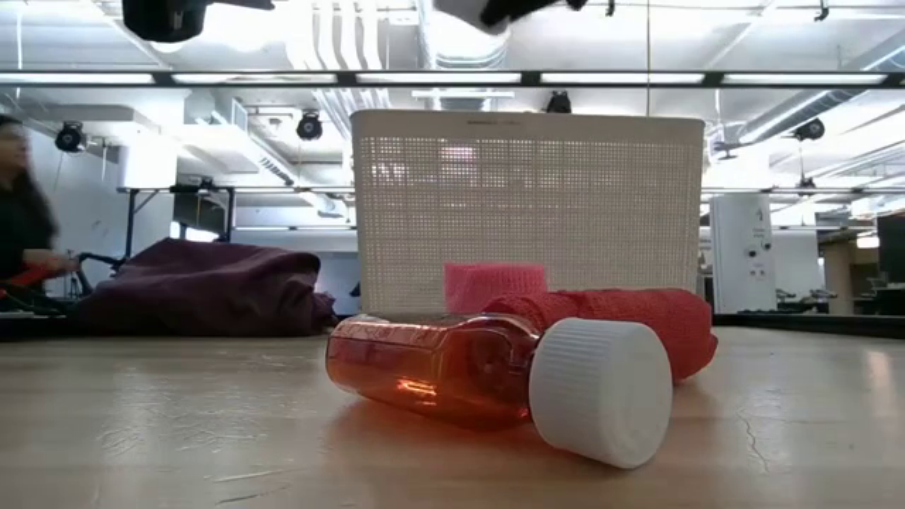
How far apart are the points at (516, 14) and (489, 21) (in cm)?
2.6
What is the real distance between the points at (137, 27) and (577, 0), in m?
0.378
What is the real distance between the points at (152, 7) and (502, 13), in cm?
27.5
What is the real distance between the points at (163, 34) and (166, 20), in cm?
1.5
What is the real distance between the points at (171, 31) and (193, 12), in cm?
3.4
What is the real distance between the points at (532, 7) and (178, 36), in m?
0.305
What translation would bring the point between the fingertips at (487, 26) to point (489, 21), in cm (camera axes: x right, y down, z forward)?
0.2, 0.1, -0.9
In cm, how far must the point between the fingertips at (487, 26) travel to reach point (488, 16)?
1.1
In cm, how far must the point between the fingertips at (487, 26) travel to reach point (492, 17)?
1.2
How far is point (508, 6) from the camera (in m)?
0.381
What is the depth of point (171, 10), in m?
0.383
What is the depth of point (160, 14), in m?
0.384
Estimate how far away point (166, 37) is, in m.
0.384
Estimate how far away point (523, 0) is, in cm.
37.5
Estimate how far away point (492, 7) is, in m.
0.387
